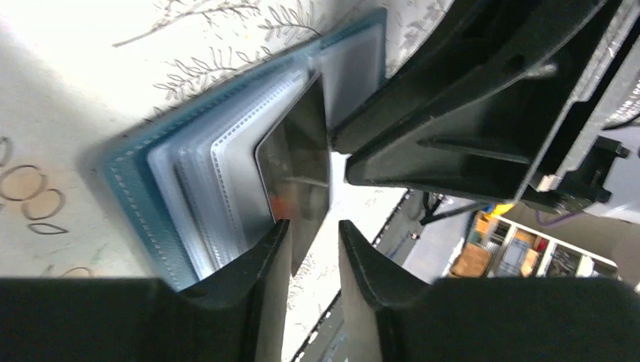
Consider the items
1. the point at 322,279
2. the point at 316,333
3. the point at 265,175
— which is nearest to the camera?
the point at 265,175

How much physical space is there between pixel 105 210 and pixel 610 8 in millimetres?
174

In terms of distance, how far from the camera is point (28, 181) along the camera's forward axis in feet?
0.29

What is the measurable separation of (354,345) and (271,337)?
2.1cm

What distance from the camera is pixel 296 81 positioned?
137mm

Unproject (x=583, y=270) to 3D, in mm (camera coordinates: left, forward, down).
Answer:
(-2662, 3613, 899)

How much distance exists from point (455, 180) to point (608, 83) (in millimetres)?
69

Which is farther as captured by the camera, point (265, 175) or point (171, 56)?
point (265, 175)

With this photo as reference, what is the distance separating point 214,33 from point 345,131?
82 millimetres

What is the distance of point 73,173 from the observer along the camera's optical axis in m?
0.10

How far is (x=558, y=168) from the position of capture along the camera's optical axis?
0.521 ft

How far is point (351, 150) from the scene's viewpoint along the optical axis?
0.19 meters

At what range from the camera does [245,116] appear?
0.12m

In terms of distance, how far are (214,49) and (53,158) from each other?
0.06m

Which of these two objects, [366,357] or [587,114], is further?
[587,114]

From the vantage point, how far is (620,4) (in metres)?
0.12

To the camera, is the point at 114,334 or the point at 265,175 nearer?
the point at 114,334

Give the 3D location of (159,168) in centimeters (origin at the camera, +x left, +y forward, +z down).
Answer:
(4.7, 10.6, -0.4)

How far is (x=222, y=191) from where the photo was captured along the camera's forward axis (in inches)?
4.69

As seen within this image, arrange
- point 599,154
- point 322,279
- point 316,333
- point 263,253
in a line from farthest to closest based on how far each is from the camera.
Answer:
point 599,154
point 316,333
point 322,279
point 263,253

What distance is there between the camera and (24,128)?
83 millimetres

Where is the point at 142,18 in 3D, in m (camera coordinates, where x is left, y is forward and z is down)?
(0.047, 0.095, -0.044)
